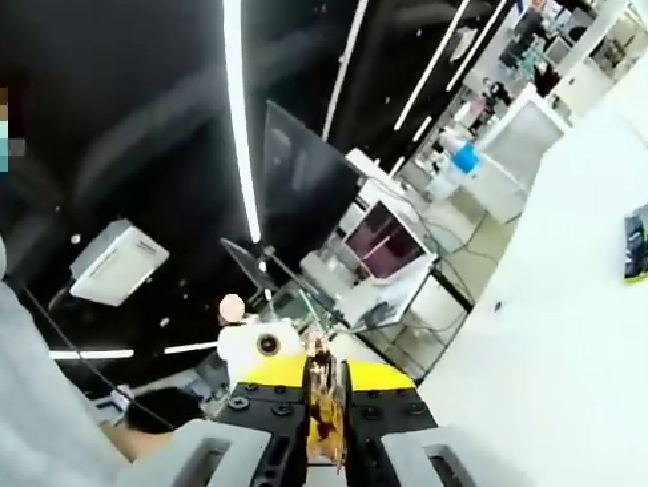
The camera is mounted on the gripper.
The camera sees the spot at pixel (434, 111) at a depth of 498 cm.
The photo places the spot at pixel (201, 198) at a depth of 288 cm.
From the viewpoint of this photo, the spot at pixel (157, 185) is 226 cm away.
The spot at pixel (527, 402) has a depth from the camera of 25 cm.
